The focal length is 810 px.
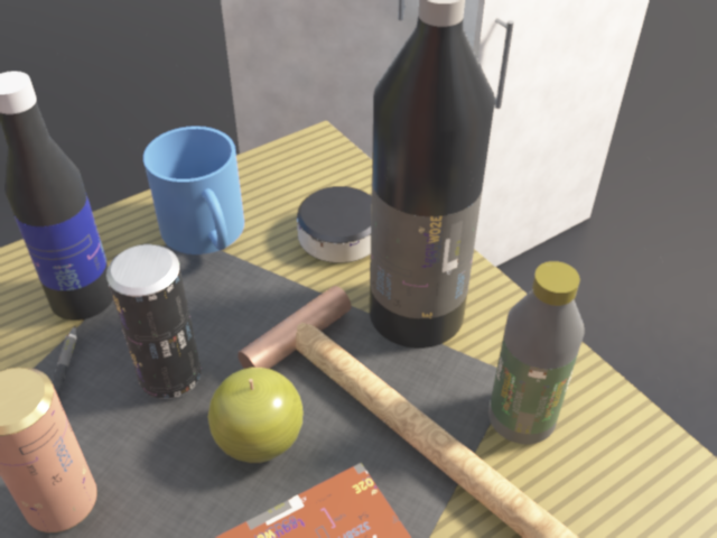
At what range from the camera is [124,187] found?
1.89 m

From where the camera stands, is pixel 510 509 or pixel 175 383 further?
pixel 175 383

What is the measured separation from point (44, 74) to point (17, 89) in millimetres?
1794

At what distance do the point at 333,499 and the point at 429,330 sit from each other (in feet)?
0.60

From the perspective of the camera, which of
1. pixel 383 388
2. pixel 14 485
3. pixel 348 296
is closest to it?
pixel 14 485

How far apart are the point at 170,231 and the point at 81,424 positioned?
0.696 ft

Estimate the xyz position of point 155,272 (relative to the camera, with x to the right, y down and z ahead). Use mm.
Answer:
(-149, 3, 596)

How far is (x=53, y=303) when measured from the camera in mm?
731

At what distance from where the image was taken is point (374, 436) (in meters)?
0.65

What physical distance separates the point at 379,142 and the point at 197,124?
1.56m

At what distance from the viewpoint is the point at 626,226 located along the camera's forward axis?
1.79 metres

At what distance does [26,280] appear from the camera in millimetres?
780

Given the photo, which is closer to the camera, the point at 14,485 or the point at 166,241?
the point at 14,485

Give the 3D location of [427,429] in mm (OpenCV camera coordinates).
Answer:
(53, 125, 629)

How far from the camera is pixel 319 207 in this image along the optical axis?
0.80 meters

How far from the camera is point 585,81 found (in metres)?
1.49

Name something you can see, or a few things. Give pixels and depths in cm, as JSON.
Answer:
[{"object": "can", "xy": [42, 453], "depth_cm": 52.8}, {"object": "bottle", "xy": [50, 207], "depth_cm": 64.9}, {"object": "mug", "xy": [196, 196], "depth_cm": 75.2}]

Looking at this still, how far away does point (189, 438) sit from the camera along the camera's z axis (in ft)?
2.14
